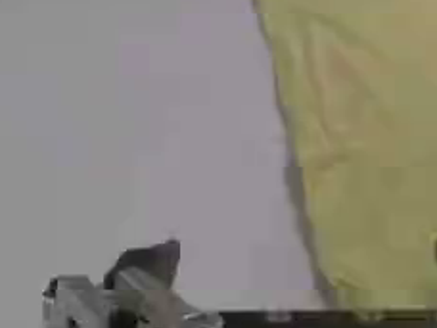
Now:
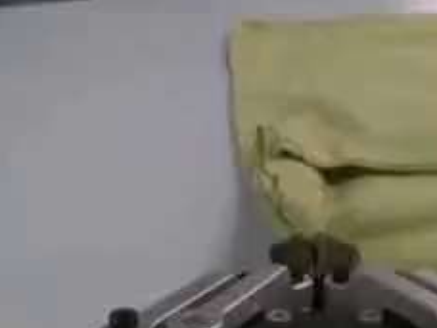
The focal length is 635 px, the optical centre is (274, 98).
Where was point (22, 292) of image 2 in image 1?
[84, 137]
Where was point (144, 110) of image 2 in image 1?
[160, 21]
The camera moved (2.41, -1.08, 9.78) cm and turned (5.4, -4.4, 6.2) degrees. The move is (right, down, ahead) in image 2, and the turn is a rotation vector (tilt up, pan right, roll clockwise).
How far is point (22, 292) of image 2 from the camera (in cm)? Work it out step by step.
In image 1: (84, 137)
Lens distortion: small
Without the rotation = (84, 137) rotated by (-5.4, 4.4, -6.2) degrees = (143, 214)
Shift in x = 143 − 22 = 121 px
Pixels from centre = 143 − 274 = -131 px
Depth = (focal length × move right − pixels from centre × move ahead) ÷ shift = (635 × 2.41 − (-131) × 9.78) ÷ 121 = (1530.35 − (-1281.18)) ÷ 121 = 2811.53 ÷ 121 = 23.2 cm
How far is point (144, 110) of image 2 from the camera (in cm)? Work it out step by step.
In image 1: (160, 21)
Lens distortion: small
Without the rotation = (160, 21) rotated by (-5.4, 4.4, -6.2) degrees = (206, 92)
Shift in x = 206 − 144 = 62 px
Pixels from centre = 206 − 274 = -68 px
Depth = (focal length × move right − pixels from centre × move ahead) ÷ shift = (635 × 2.41 − (-68) × 9.78) ÷ 62 = (1530.35 − (-665.04)) ÷ 62 = 2195.39 ÷ 62 = 35.4 cm
